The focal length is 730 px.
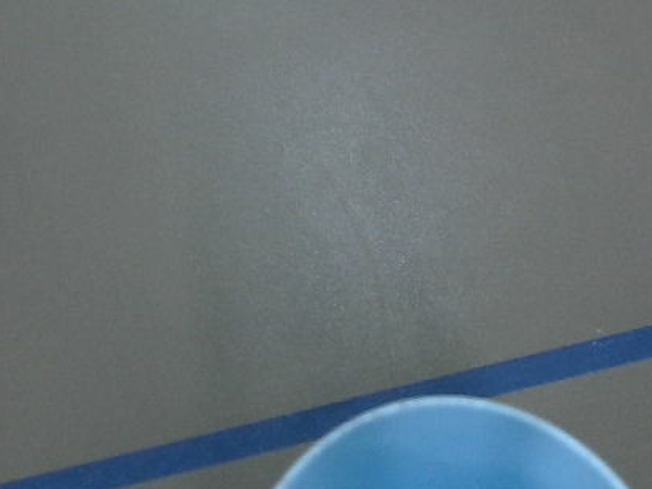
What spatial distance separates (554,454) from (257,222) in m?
0.154

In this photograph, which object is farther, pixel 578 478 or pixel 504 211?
pixel 504 211

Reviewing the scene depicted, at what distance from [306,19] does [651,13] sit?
14.4cm

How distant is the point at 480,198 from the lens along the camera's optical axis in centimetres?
25.9

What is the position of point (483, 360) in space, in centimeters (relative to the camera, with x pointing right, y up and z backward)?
(5.0, -3.7, -23.0)

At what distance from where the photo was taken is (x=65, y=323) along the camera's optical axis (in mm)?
259

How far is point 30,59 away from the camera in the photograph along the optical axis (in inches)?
12.84

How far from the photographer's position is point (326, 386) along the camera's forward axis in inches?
9.19

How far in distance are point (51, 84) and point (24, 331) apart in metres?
0.113

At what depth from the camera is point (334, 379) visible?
9.23 inches

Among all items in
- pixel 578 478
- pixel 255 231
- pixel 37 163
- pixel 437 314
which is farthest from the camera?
pixel 37 163

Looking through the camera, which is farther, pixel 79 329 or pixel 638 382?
pixel 79 329

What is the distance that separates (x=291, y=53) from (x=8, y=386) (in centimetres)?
16.6

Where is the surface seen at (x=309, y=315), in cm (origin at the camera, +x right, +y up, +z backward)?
(-0.5, -2.4, -24.7)

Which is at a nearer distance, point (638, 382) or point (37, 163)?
point (638, 382)

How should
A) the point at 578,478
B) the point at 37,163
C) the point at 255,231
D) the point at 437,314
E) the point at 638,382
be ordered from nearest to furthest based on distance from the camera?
the point at 578,478 < the point at 638,382 < the point at 437,314 < the point at 255,231 < the point at 37,163

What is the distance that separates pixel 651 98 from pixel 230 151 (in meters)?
0.163

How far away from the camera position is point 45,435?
9.43 inches

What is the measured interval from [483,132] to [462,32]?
5.3 centimetres

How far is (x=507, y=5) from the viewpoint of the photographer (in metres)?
0.304

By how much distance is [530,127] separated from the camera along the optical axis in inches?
10.67

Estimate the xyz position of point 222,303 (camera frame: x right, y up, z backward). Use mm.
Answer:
(-35, -20, -254)

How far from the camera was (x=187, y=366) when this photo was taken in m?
0.244
